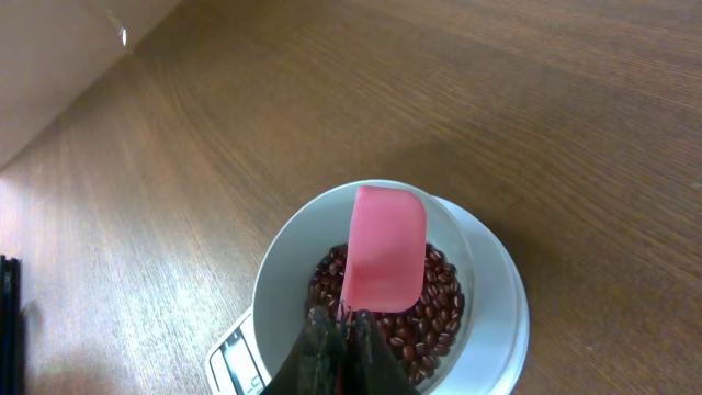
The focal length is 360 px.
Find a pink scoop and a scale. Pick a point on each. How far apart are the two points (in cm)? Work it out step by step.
Pink scoop: pixel (384, 275), depth ≈ 9.7 cm
Scale: pixel (486, 371), depth ≈ 17.8 cm
Difference in the image plane ≈ 8.9 cm
Depth difference = 17.8 − 9.7 = 8.1 cm
Total distance = √(difference in the image plane² + depth difference²) = √(8.9² + 8.1²) = 12.0 cm
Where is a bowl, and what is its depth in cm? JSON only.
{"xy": [315, 230], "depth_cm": 22.2}
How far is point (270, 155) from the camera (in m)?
0.39
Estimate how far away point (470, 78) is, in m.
0.32
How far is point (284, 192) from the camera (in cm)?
35.3
